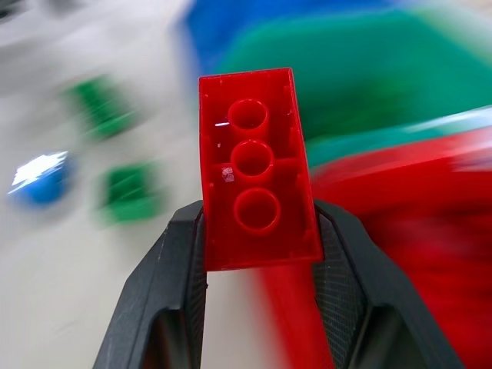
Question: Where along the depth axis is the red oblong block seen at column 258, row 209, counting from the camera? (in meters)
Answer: Looking through the camera, the red oblong block seen at column 258, row 209 is about 0.087 m away.

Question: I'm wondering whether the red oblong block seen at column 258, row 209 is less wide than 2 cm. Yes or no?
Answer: no

